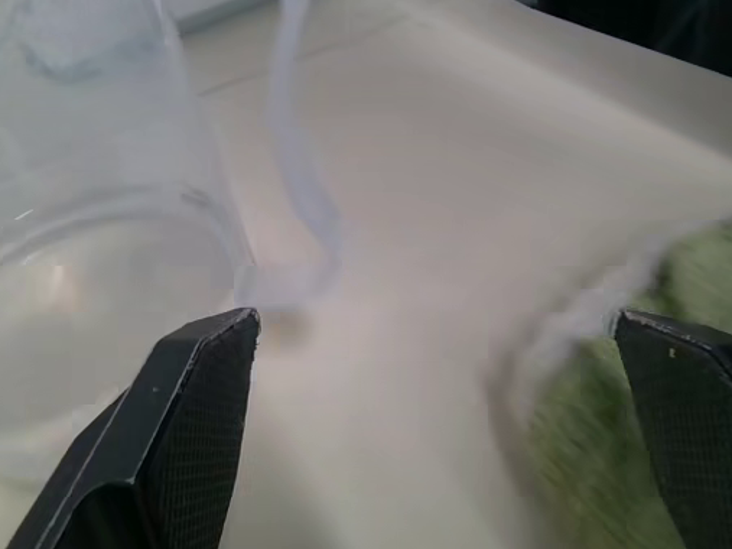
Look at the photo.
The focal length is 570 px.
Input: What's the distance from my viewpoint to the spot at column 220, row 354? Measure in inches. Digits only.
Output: 3.1
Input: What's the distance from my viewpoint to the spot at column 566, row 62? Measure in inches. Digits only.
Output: 10.0
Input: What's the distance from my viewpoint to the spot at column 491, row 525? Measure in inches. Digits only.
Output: 4.5
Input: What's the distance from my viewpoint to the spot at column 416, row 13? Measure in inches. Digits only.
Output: 12.4
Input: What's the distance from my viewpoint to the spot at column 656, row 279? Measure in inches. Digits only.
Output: 5.6
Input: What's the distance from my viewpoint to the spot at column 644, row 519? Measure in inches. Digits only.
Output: 3.7
